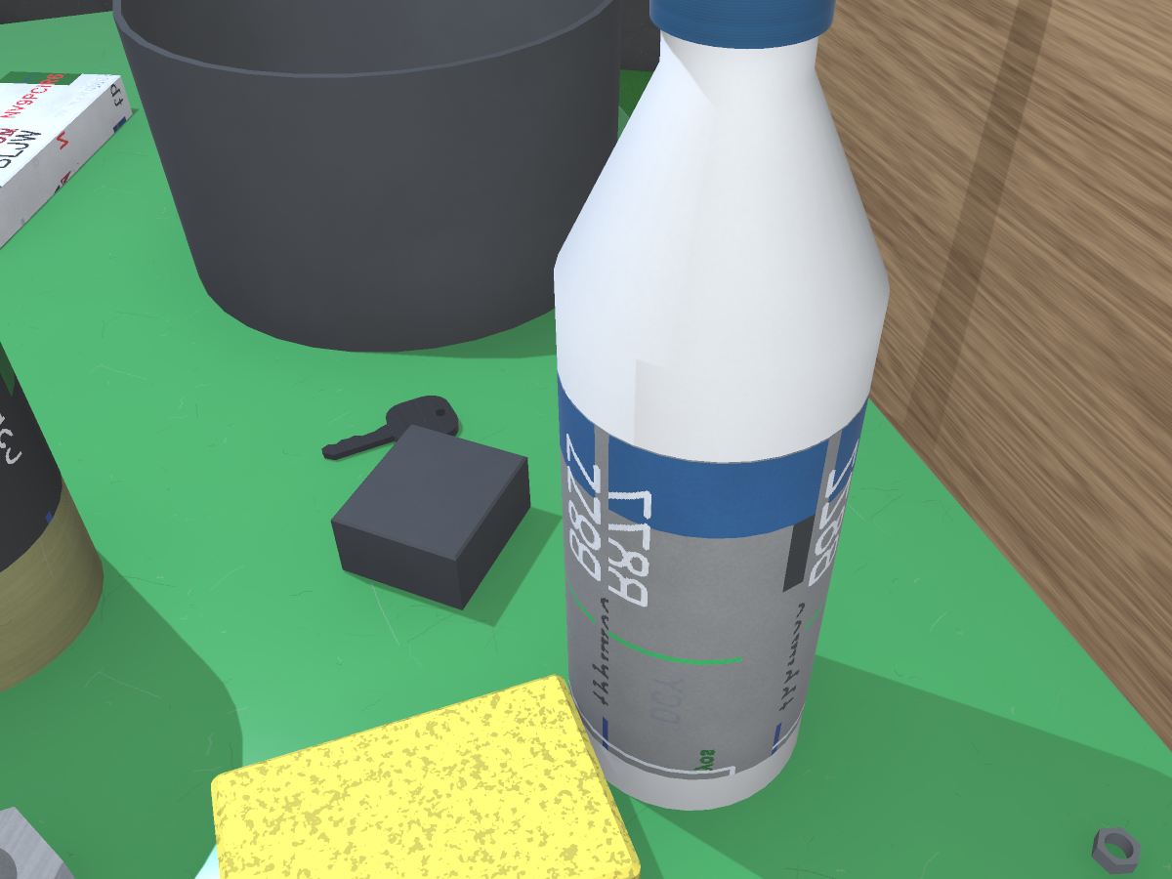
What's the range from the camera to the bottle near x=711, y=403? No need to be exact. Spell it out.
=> nineteen centimetres
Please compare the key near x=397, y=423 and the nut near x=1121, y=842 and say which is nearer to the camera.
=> the nut
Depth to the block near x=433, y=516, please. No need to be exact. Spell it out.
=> thirty-three centimetres
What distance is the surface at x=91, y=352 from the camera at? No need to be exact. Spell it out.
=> forty-three centimetres
